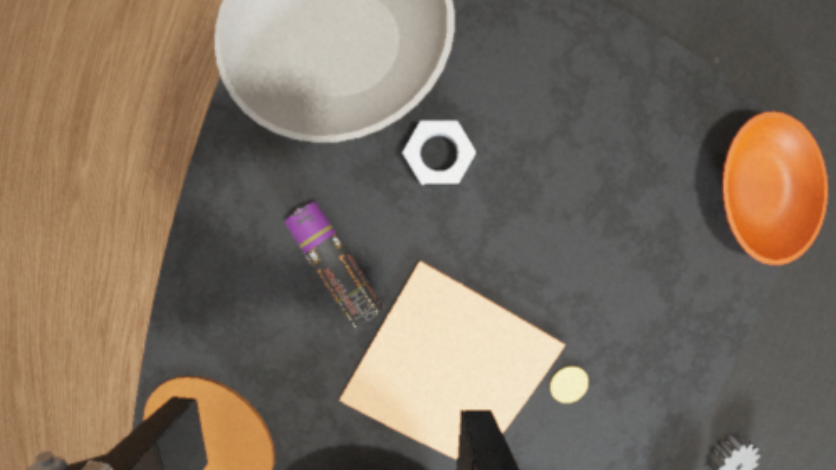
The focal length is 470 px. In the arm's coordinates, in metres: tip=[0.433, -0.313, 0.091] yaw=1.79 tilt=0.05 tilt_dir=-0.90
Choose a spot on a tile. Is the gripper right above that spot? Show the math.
Tile: at (447, 361)
Where the gripper would land: (375, 310)
Gap right in the image: about 0.040 m
Gap up in the image: about -0.035 m
Image right, in the arm's axes = (cos(yaw), sin(yaw)) = (cos(1.79), sin(1.79)) = (-0.217, 0.976)
Image up, in the arm's axes = (-sin(yaw), cos(yaw)) = (-0.976, -0.217)
Move = gap right * image right + gap up * image up = 0.040 * (-0.217, 0.976) + (-0.035) * (-0.976, -0.217) = (0.025, 0.047) m
Goal = tip + move = (0.433, -0.313) + (0.025, 0.047) = (0.458, -0.266) m
Distance to move = sqrt(0.025^2 + 0.047^2) = 0.053 m
Lined up (within 0.02 m)? 0.053 >= 0.02, so no
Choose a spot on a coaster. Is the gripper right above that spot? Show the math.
Coaster: at (225, 435)
Where the gripper would land: (375, 310)
Gap right in the image: about -0.107 m
Gap up in the image: about -0.097 m
Image right, in the arm's axes = (cos(yaw), sin(yaw)) = (cos(1.79), sin(1.79)) = (-0.217, 0.976)
Image up, in the arm's axes = (-sin(yaw), cos(yaw)) = (-0.976, -0.217)
Move = gap right * image right + gap up * image up = -0.107 * (-0.217, 0.976) + (-0.097) * (-0.976, -0.217) = (0.118, -0.083) m
Goal = tip + move = (0.433, -0.313) + (0.118, -0.083) = (0.551, -0.396) m
Distance to move = sqrt(0.118^2 + (-0.083)^2) = 0.144 m
Lined up (within 0.02 m)? 0.144 >= 0.02, so no
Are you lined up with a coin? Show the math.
Coin: at (568, 383)
Where the gripper would land: (375, 310)
Gap right in the image: about 0.117 m
Gap up in the image: about -0.050 m
Image right, in the arm's axes = (cos(yaw), sin(yaw)) = (cos(1.79), sin(1.79)) = (-0.217, 0.976)
Image up, in the arm's axes = (-sin(yaw), cos(yaw)) = (-0.976, -0.217)
Move = gap right * image right + gap up * image up = 0.117 * (-0.217, 0.976) + (-0.050) * (-0.976, -0.217) = (0.023, 0.125) m
Goal = tip + move = (0.433, -0.313) + (0.023, 0.125) = (0.456, -0.188) m
Distance to move = sqrt(0.023^2 + 0.125^2) = 0.127 m
Lined up (within 0.02 m)? 0.127 >= 0.02, so no
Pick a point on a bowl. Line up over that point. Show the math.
Bowl: at (334, 31)
Where the gripper would land: (375, 310)
Gap right in the image: about -0.025 m
Gap up in the image: about 0.155 m
Image right, in the arm's axes = (cos(yaw), sin(yaw)) = (cos(1.79), sin(1.79)) = (-0.217, 0.976)
Image up, in the arm's axes = (-sin(yaw), cos(yaw)) = (-0.976, -0.217)
Move = gap right * image right + gap up * image up = -0.025 * (-0.217, 0.976) + 0.155 * (-0.976, -0.217) = (-0.146, -0.058) m
Goal = tip + move = (0.433, -0.313) + (-0.146, -0.058) = (0.287, -0.371) m
Distance to move = sqrt((-0.146)^2 + (-0.058)^2) = 0.157 m
Lined up already (within 0.02 m)? 0.157 >= 0.02, so no
